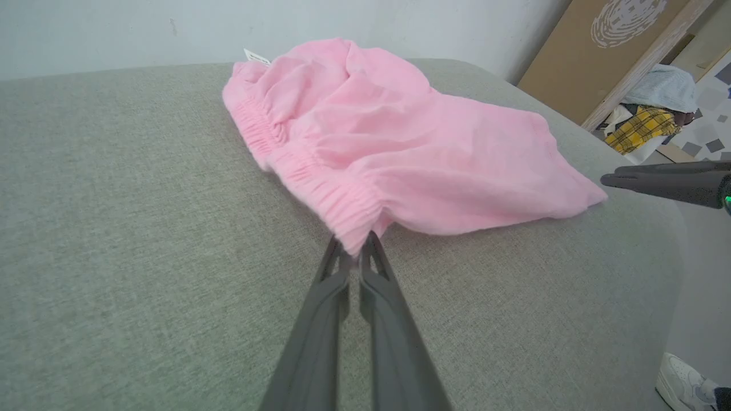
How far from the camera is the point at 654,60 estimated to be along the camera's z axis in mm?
708

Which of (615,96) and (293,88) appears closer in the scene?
(293,88)

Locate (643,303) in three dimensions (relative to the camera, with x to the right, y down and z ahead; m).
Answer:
(0.220, 0.083, 0.212)

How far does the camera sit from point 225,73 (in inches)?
10.96

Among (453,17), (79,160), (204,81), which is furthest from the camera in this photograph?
(453,17)

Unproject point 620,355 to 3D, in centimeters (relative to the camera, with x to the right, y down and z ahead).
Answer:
(16.5, 10.1, 17.3)

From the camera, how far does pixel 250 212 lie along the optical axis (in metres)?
0.157

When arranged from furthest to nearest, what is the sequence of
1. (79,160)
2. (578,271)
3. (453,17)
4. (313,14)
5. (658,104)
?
(658,104) → (453,17) → (313,14) → (578,271) → (79,160)

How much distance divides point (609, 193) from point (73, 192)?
17.81 inches

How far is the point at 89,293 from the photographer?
11.1cm

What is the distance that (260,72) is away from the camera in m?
0.212

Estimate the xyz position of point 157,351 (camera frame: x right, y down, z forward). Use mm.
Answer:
(-80, 59, 106)

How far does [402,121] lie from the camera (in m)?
0.216

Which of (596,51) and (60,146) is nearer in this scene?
(60,146)

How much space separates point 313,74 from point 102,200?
0.163m

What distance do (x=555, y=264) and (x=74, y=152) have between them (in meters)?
0.321

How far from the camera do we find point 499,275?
0.179 metres

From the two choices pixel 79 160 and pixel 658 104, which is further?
pixel 658 104

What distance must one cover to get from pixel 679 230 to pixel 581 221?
203 millimetres

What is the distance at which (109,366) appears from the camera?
9.9 centimetres

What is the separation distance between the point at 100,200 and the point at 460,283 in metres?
0.199

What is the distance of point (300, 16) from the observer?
44.9 centimetres

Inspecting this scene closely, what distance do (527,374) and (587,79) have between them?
85.4 cm
